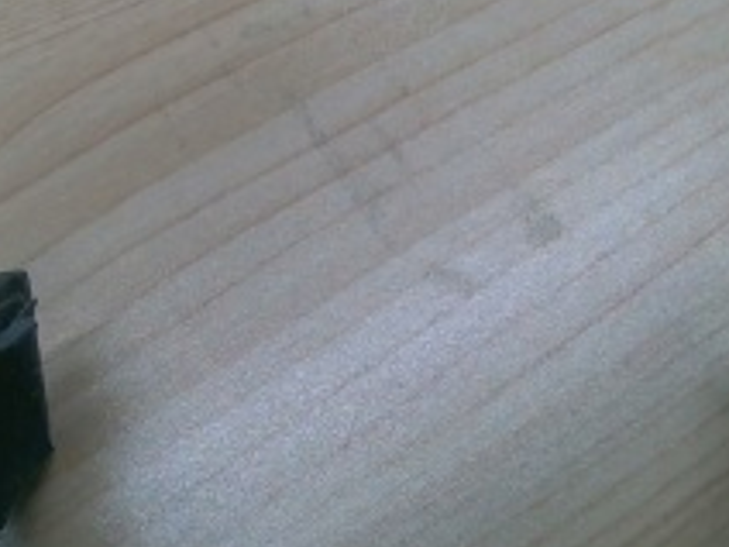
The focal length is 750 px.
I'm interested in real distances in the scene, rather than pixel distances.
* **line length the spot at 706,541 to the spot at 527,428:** 0.026 meters
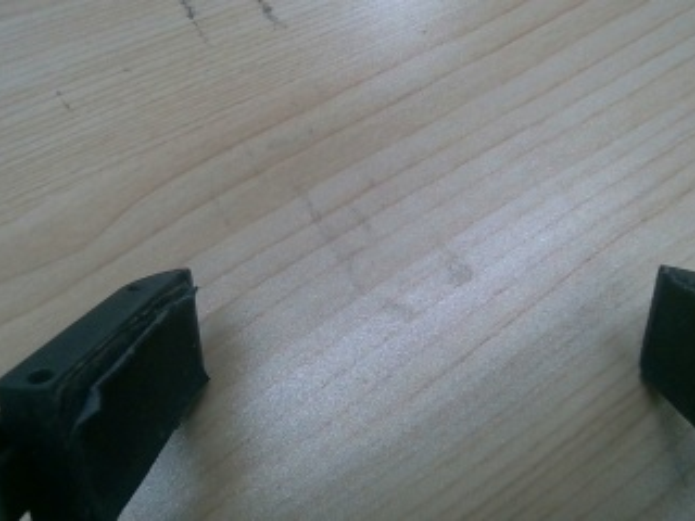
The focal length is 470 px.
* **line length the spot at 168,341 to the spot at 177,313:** 0.005 meters
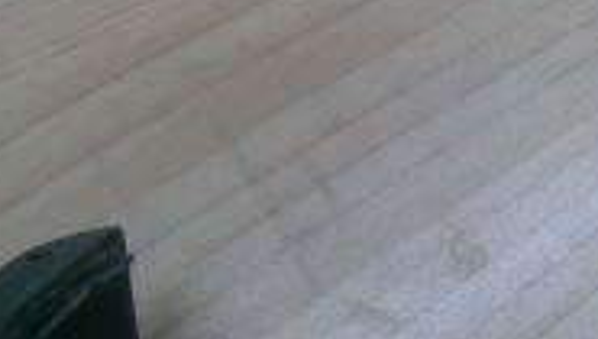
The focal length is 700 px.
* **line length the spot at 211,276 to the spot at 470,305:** 0.040 meters
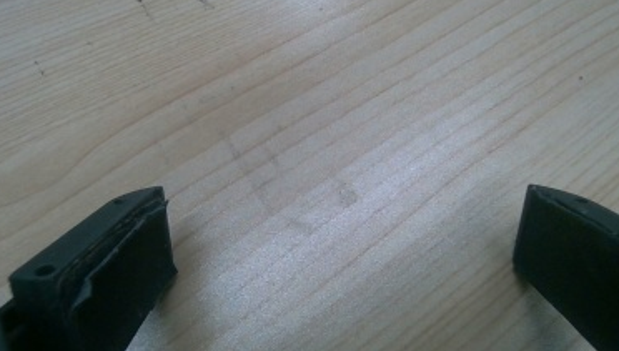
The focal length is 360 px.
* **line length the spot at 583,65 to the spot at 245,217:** 0.131 meters
